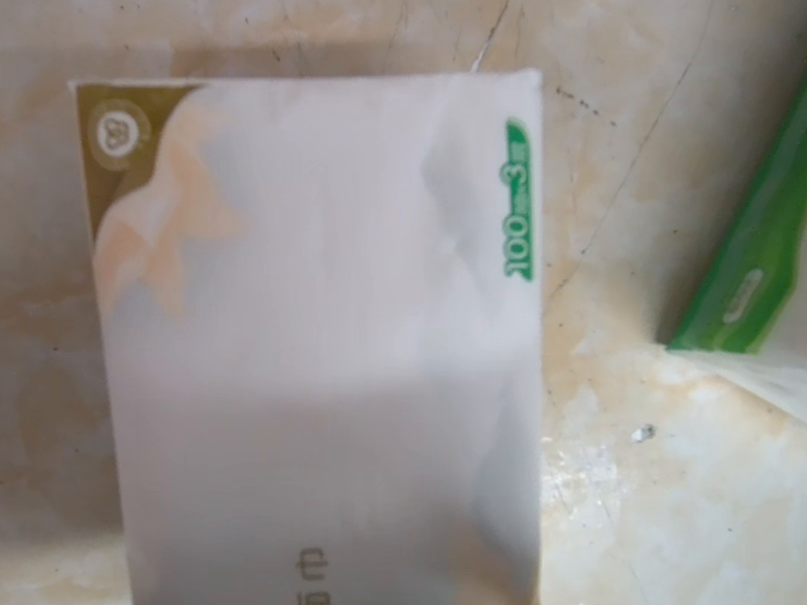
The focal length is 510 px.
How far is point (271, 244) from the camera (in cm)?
9.0
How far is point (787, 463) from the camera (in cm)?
16.6
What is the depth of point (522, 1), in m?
0.142
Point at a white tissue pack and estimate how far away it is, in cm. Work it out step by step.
Location: (324, 401)
Endpoints: (113, 442), (539, 432)
Size in pixels = √((539 − 113)² + (442 − 432)²) = 426 px
Actual size ≈ 8.0 cm
Distance = focal length × actual size / size in pixels = 510 × 8.0 / 426 = 9.6 cm
